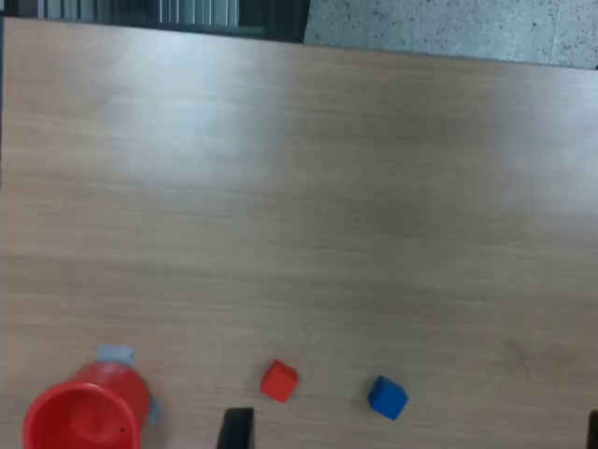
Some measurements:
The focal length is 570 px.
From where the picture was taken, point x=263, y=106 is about 52 centimeters away.
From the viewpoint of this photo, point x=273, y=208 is 53 centimeters away.
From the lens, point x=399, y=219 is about 53 centimeters away.
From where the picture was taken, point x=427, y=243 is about 54 centimeters away.
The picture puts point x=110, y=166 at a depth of 52 centimeters.
